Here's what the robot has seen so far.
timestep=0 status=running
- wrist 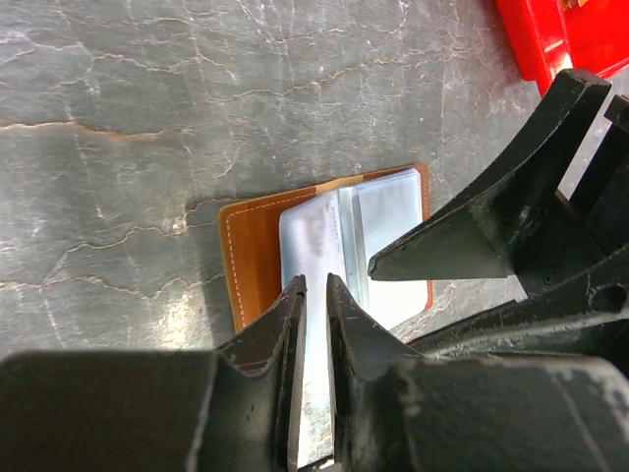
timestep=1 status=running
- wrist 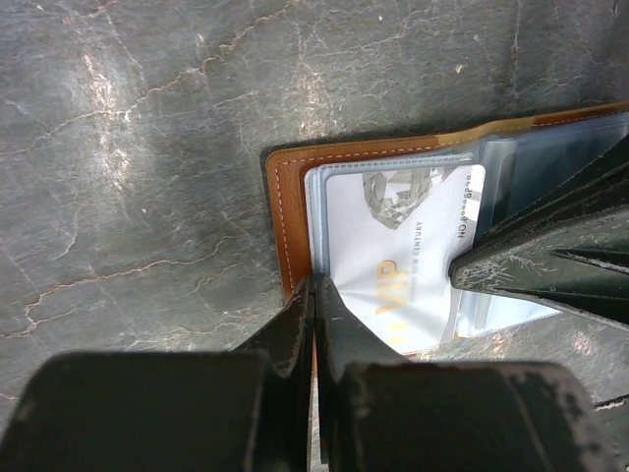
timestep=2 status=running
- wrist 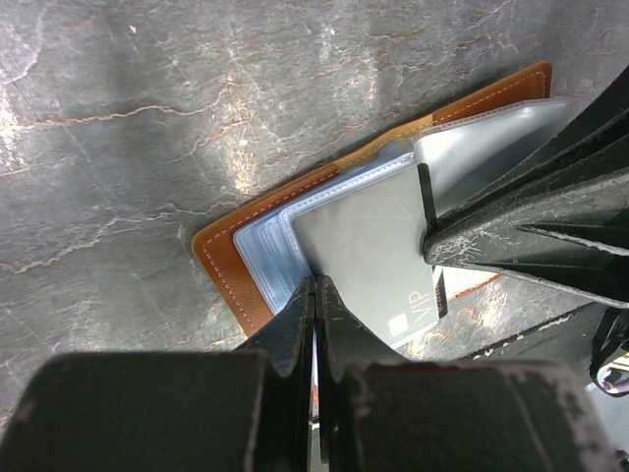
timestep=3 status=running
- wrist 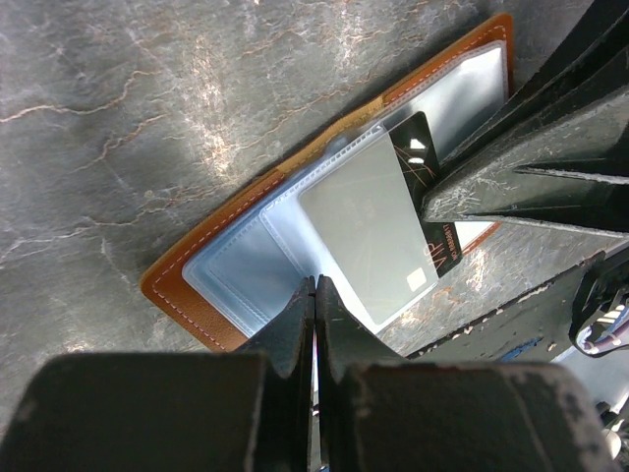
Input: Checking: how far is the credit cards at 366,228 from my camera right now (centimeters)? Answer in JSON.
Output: {"estimate_cm": 15.0}
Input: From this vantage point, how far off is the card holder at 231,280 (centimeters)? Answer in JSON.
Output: {"estimate_cm": 13.3}
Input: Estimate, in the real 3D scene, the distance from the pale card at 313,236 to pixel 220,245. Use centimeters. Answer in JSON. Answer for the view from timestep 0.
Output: {"estimate_cm": 4.5}
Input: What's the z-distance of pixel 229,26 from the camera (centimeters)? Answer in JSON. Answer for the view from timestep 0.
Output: {"estimate_cm": 17.0}
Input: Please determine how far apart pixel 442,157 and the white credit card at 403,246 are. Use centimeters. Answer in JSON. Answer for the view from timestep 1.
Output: {"estimate_cm": 3.5}
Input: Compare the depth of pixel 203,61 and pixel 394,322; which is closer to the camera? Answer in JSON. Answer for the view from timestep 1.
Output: {"estimate": "pixel 203,61"}
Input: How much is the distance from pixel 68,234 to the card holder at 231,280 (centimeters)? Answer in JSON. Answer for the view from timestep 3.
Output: {"estimate_cm": 5.0}
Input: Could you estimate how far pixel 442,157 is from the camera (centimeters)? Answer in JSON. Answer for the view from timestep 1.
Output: {"estimate_cm": 13.6}
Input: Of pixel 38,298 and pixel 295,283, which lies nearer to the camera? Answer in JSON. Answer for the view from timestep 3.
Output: {"estimate": "pixel 38,298"}
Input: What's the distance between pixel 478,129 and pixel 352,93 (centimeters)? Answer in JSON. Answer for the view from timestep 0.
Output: {"estimate_cm": 13.2}
